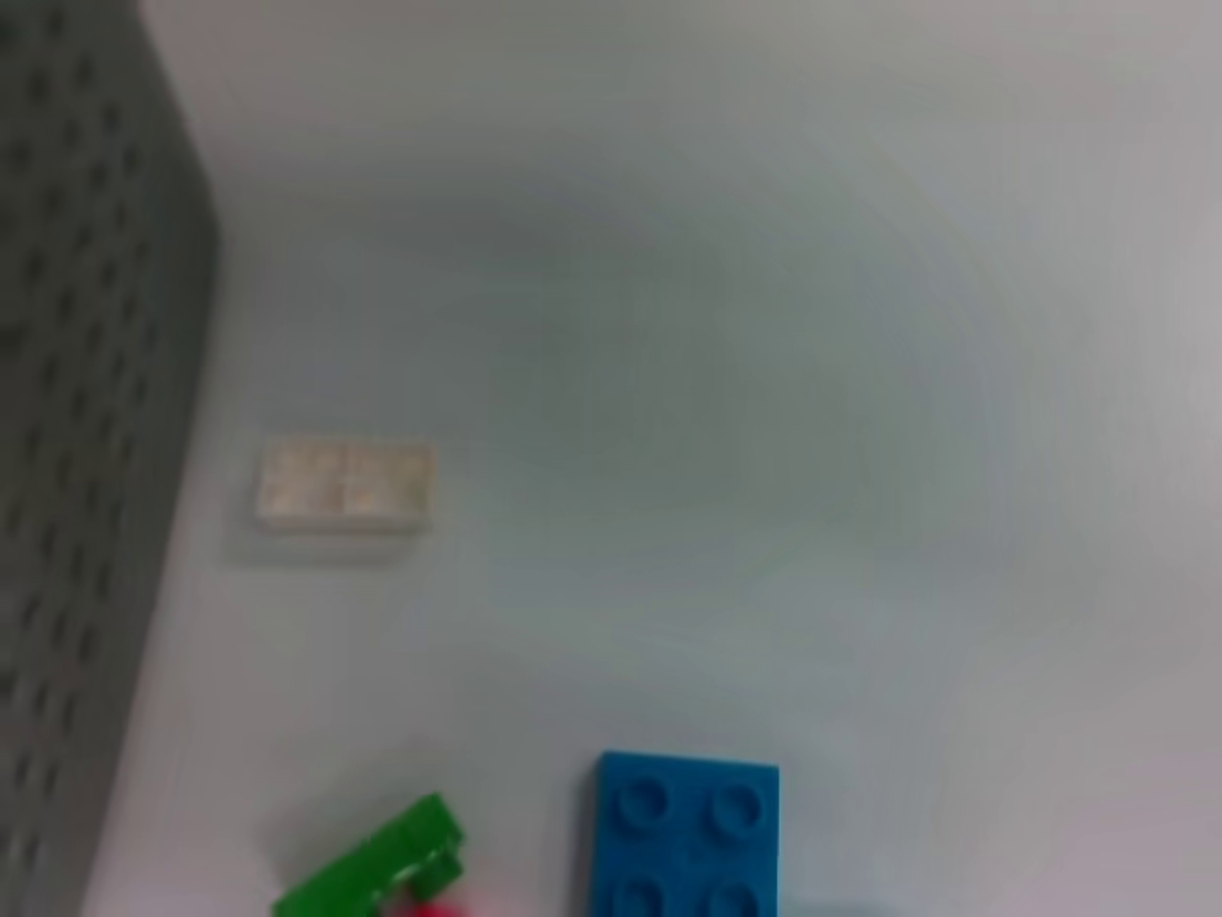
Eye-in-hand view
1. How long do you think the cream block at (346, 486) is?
Approximately 1.3 in
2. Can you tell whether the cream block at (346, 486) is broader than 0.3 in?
Yep
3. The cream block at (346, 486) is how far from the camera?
Approximately 8.4 in
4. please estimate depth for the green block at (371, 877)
Approximately 7.4 in
